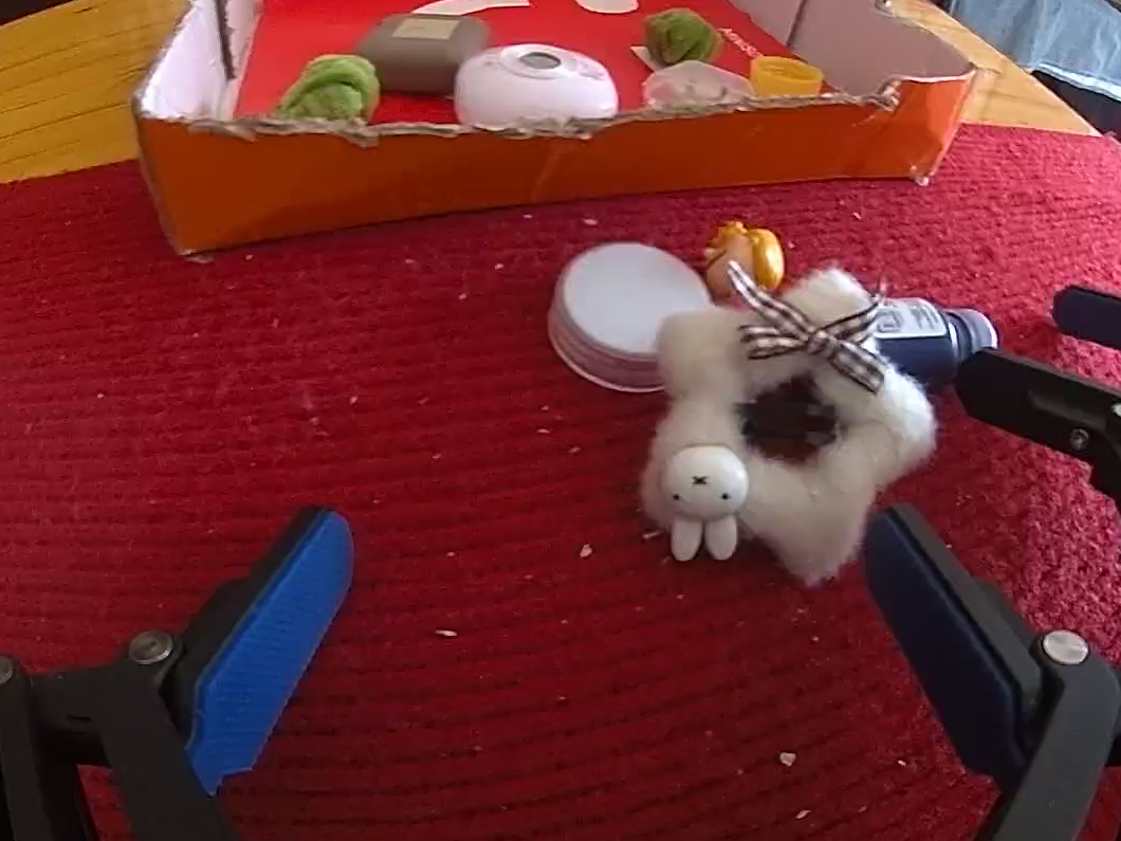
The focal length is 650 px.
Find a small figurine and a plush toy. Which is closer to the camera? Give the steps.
Small figurine: pixel (766, 260), depth ≈ 16.1 cm
Plush toy: pixel (708, 485), depth ≈ 11.5 cm
Comparison: 11.5 < 16.1
Closer to the camera: plush toy
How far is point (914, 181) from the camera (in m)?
0.244
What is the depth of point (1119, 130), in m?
1.319
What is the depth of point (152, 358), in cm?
13.2
